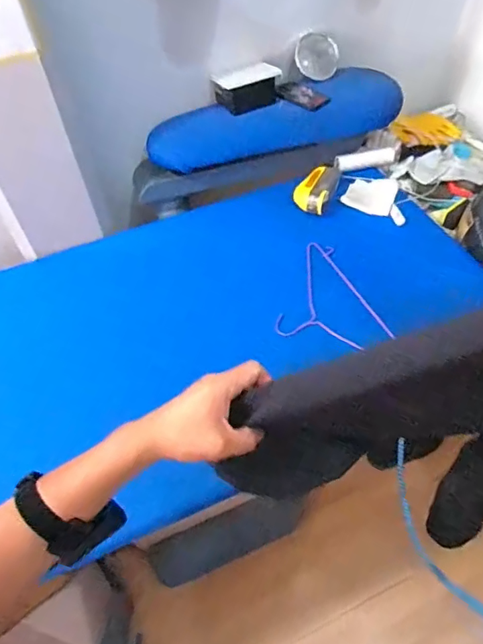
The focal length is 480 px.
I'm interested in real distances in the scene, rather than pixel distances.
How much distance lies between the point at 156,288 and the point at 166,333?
0.14 m

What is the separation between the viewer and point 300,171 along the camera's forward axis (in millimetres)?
1330

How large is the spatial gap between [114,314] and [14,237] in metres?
0.33

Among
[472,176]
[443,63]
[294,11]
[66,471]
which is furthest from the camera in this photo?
[443,63]

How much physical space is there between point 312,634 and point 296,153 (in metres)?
1.37

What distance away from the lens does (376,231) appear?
1.22 metres

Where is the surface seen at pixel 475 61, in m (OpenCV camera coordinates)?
(0.716, -0.796, 1.456)

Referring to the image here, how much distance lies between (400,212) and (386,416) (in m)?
0.60

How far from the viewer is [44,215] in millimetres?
1173

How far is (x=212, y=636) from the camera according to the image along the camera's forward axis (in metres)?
1.31

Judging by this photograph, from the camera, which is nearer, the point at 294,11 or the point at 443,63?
the point at 294,11

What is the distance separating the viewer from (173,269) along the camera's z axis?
4.501ft

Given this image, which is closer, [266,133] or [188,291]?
[266,133]

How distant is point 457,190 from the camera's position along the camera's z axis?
1377 mm

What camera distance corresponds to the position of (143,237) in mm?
1307

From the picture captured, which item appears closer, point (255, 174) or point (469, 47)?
point (255, 174)

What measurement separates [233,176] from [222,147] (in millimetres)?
82

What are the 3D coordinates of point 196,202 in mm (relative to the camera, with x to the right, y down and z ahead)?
(-123, -326, 1298)

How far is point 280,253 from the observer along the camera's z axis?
1.36 metres

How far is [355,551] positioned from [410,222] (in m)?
0.99

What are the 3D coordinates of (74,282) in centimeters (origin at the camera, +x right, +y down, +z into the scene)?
(-45.9, -11.0, 131.2)

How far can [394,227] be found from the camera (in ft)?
3.99

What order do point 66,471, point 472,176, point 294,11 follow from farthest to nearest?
point 472,176
point 294,11
point 66,471
